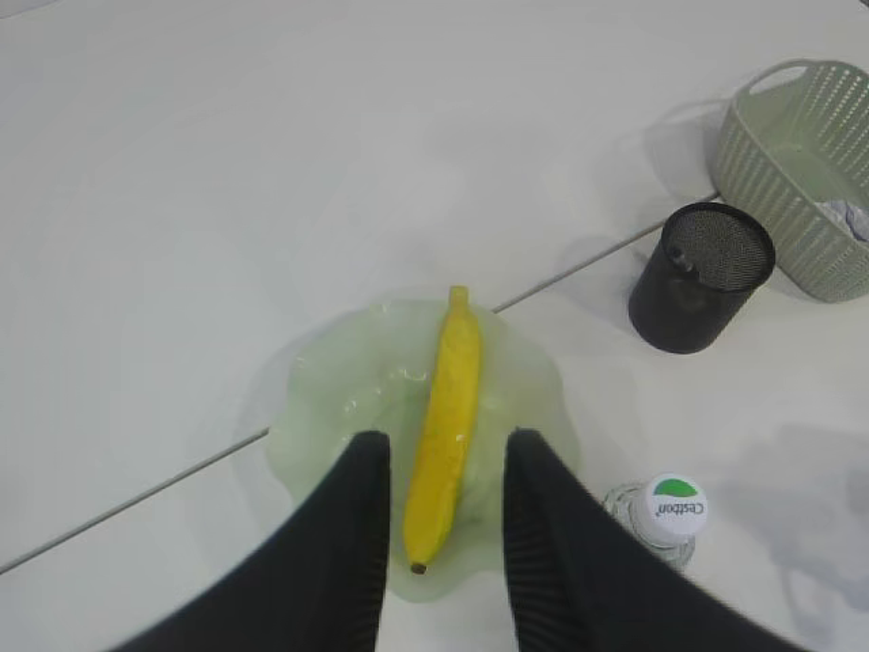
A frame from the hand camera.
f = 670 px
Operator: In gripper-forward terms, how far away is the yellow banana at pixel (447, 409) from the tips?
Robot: About 33.8 cm, forward only.
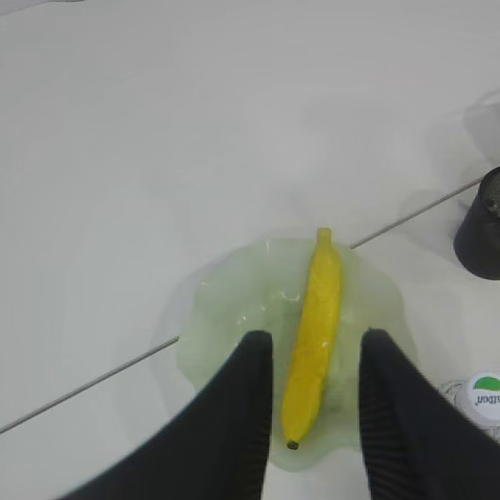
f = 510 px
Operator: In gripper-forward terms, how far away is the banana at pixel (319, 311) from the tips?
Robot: About 34.1 cm, forward only.
